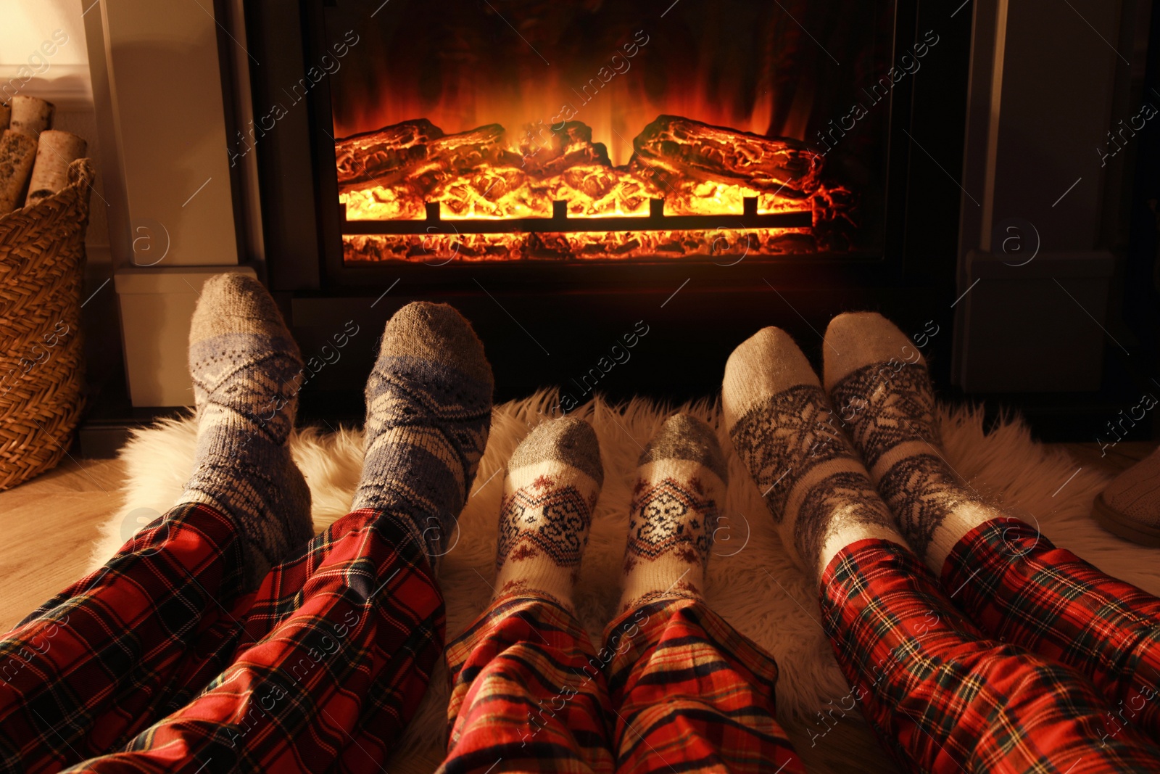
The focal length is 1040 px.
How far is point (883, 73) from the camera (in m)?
1.194
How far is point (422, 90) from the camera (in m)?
1.224
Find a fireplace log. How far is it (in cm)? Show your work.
Location: (724, 158)
Edges: (634, 146), (819, 170)
Apparent size = sqrt((819 - 634)^2 + (170 - 146)^2) = 187 px
Physical size: about 22.5 cm
Distance from the camera = focal length * physical size / apparent size = 1040 * 22.5 / 187 = 125.1 cm
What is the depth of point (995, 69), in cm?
114.5
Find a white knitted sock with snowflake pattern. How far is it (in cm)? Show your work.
Location: (673, 514)
Edges: (655, 600), (694, 419)
Apparent size = sqrt((694 - 655)^2 + (600 - 419)^2) = 185 px
Physical size: about 16.1 cm
Distance from the camera = focal length * physical size / apparent size = 1040 * 16.1 / 185 = 90.5 cm
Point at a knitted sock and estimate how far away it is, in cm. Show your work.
Location: (246, 420)
Edges: (230, 274), (255, 587)
Apparent size = sqrt((255 - 230)^2 + (587 - 274)^2) = 314 px
Physical size: about 27.6 cm
Distance from the camera = focal length * physical size / apparent size = 1040 * 27.6 / 314 = 91.4 cm
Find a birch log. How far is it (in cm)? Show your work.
Location: (54, 162)
Edges: (27, 205), (69, 133)
Apparent size = sqrt((69 - 27)^2 + (205 - 133)^2) = 83 px
Physical size: about 9.4 cm
Distance from the camera = focal length * physical size / apparent size = 1040 * 9.4 / 83 = 117.8 cm
